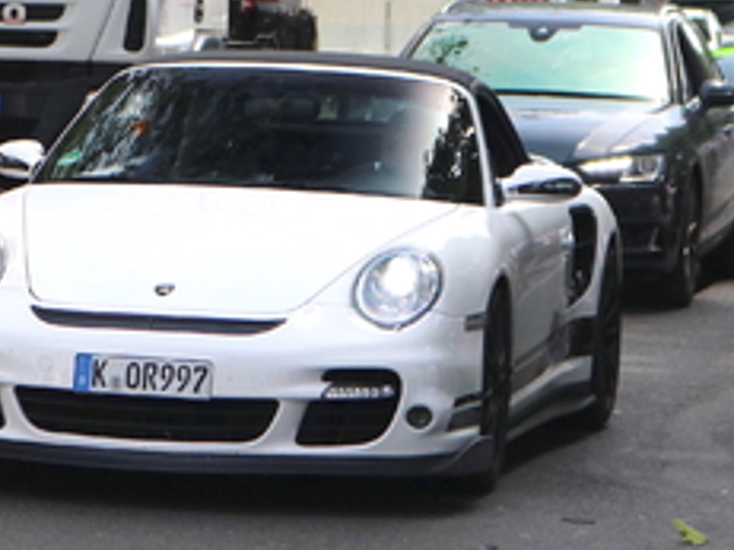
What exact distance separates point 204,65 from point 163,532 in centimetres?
233

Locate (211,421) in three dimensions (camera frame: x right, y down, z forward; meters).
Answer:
(-0.46, 0.43, 9.19)

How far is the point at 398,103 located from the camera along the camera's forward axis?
34.5ft

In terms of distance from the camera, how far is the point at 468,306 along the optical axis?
9505mm

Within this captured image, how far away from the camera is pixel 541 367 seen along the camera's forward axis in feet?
34.9

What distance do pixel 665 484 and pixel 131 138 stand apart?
6.98 feet

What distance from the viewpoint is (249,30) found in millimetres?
21763

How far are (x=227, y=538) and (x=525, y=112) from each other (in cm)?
810

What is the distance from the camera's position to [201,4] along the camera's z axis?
788 inches

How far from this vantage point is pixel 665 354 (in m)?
14.4

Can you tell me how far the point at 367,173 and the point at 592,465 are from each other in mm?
1369

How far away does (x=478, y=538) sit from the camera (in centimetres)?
911

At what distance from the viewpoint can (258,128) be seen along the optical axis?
10.4 metres

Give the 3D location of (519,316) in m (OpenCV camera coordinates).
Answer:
(0.50, 0.13, 10.15)

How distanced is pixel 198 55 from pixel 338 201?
123 centimetres

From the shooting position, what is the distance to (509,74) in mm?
17284

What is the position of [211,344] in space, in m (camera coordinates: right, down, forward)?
(-0.46, 0.21, 9.10)

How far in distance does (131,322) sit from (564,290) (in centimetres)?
233
